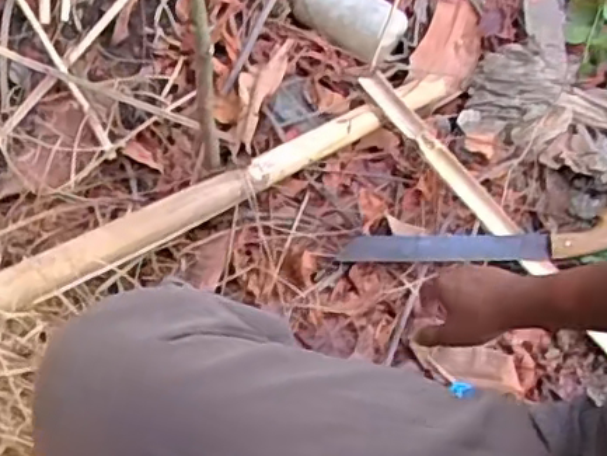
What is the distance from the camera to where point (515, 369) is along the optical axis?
2.828ft

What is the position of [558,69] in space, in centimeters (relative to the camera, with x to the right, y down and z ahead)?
(34.3, -21.3, 106.0)

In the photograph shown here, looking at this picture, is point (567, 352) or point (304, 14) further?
point (304, 14)

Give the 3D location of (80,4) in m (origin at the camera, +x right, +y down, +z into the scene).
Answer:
(-0.290, -0.291, 1.046)

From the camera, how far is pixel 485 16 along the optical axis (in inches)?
43.57

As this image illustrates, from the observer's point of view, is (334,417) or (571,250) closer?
(334,417)

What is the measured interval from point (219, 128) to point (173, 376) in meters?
0.581

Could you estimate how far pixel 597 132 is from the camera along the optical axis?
40.86 inches

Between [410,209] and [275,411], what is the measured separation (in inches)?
22.67

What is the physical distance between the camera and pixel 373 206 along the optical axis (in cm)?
95.3

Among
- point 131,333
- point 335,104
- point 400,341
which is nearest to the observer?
point 131,333

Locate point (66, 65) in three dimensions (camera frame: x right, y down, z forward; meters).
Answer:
(-0.288, -0.198, 0.979)

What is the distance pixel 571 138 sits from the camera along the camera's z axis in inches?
39.71

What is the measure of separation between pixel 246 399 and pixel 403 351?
0.479 meters

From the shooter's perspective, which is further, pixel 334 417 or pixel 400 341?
pixel 400 341

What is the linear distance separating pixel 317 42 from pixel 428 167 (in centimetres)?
22.8

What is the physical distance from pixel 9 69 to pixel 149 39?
17.7 cm

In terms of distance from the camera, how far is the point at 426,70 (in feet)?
3.407

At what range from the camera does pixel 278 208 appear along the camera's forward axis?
0.928 metres

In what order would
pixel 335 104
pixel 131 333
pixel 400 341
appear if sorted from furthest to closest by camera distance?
pixel 335 104
pixel 400 341
pixel 131 333

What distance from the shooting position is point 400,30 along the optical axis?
1044mm

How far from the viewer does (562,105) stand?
102.1cm

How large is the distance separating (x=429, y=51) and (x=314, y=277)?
1.200 ft
